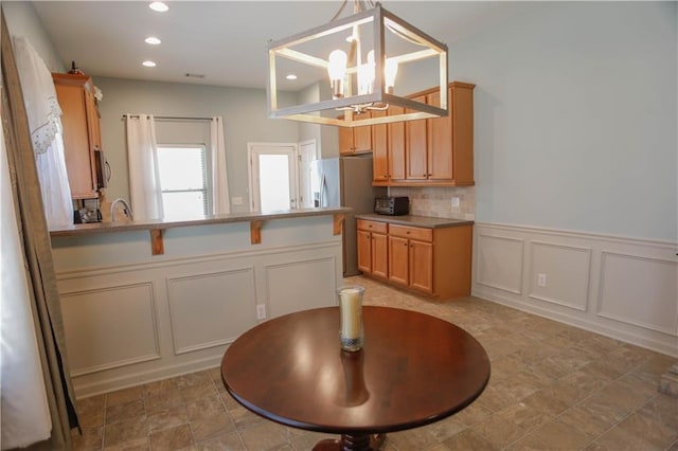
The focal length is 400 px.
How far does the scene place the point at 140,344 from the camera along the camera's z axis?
8.73 ft

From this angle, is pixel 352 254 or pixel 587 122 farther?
pixel 352 254

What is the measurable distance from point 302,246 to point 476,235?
2.16 m

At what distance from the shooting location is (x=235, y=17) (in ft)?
11.9

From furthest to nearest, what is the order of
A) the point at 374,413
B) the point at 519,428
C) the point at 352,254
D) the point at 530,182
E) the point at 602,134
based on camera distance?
the point at 352,254 → the point at 530,182 → the point at 602,134 → the point at 519,428 → the point at 374,413

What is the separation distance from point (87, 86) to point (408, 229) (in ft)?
11.4

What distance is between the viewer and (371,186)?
18.1 ft

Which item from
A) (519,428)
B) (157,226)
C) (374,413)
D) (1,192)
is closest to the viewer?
(374,413)

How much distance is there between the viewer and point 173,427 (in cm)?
220

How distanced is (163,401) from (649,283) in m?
3.52

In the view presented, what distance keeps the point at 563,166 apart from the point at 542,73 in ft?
2.84

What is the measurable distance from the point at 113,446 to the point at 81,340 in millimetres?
764

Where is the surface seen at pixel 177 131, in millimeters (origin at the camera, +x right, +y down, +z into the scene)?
(-2401, -1394, 5949)

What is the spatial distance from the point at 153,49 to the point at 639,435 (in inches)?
205

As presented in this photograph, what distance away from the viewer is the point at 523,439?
80.0 inches

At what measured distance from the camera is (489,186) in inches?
164

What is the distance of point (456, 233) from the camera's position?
428 cm

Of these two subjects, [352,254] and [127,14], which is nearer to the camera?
[127,14]

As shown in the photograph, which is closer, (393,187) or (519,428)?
(519,428)

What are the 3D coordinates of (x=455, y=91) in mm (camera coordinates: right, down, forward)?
(1176, -1359, 4059)

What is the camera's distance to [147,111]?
18.8 ft

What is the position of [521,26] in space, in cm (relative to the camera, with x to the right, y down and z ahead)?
(170, -185, 372)

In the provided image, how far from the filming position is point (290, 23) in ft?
12.6
